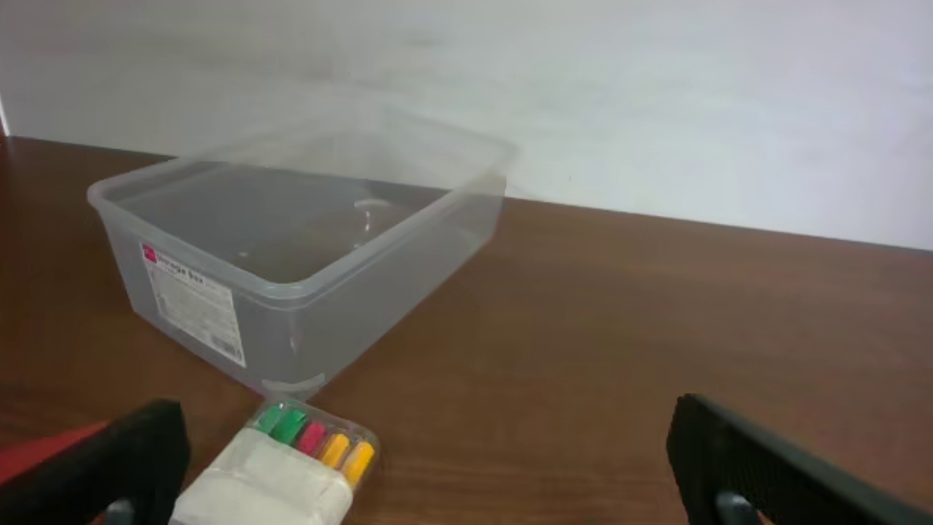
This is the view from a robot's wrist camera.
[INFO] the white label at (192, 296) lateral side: left
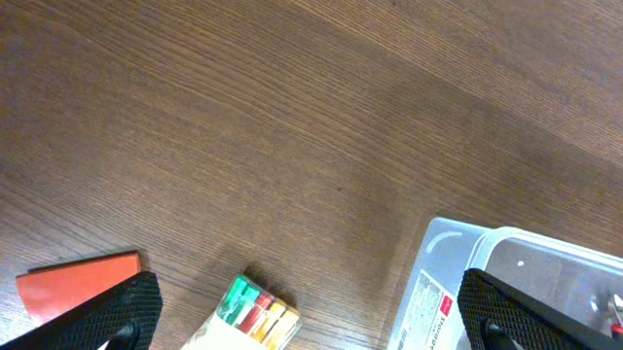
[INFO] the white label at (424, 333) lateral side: right
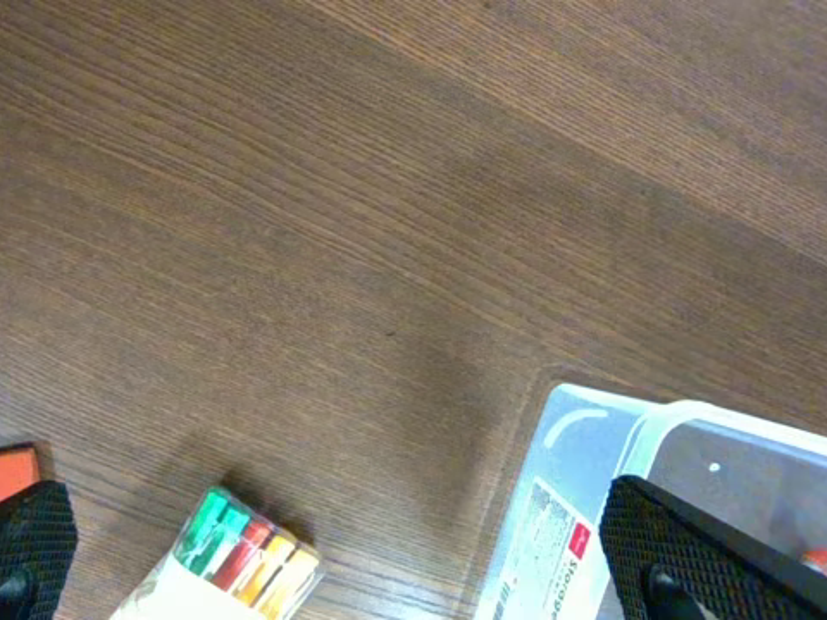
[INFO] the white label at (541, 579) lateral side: right
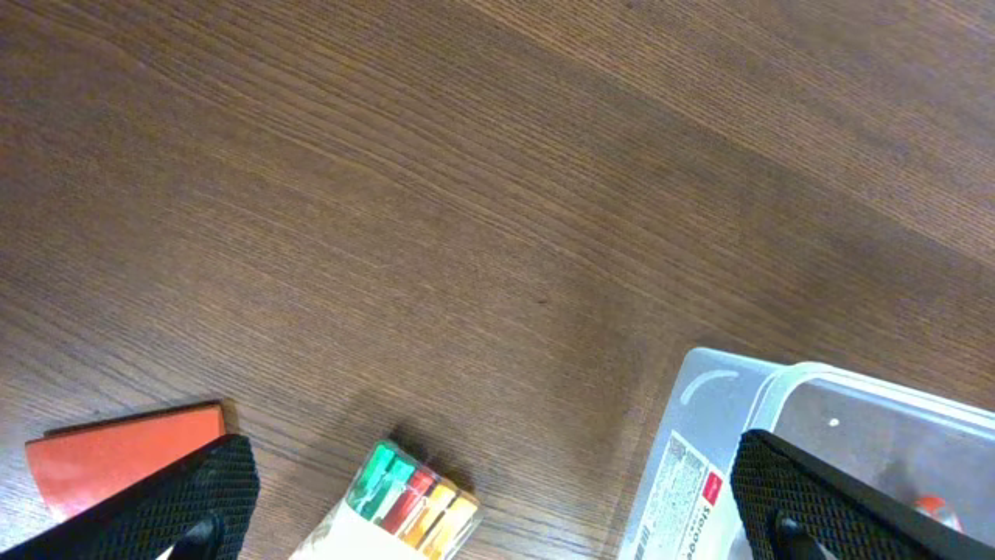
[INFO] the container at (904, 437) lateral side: right
